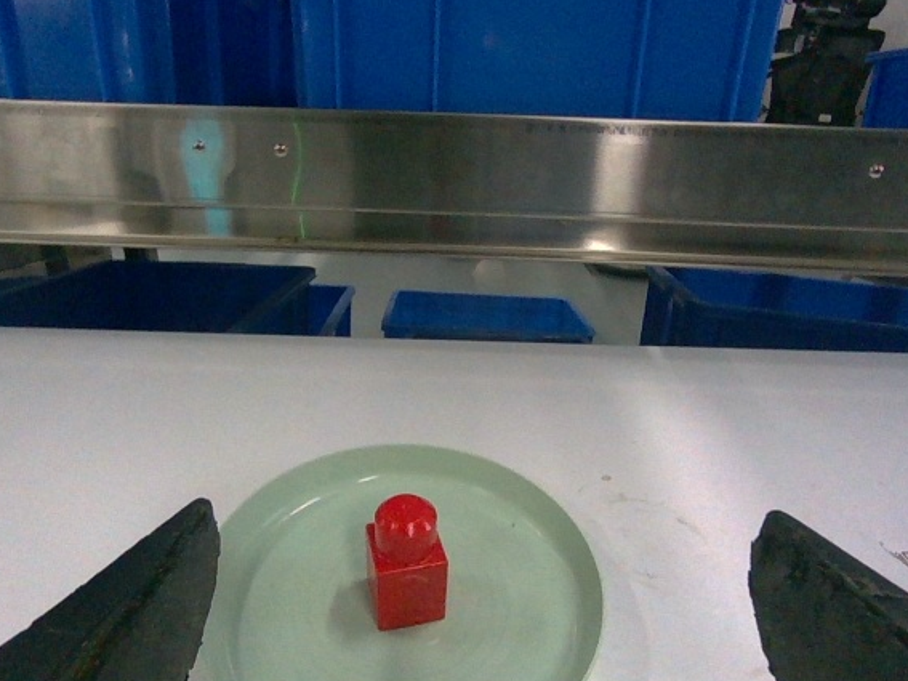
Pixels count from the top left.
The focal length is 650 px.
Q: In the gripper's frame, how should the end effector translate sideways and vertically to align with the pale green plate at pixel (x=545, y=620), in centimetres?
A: Move 4.3 cm to the right and 17.4 cm down.
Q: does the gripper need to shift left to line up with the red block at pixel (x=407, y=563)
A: Yes.
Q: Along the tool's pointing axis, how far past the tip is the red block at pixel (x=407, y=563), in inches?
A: Close to 4.8 in.
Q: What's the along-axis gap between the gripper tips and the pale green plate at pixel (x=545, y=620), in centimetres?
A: About 12.5 cm.
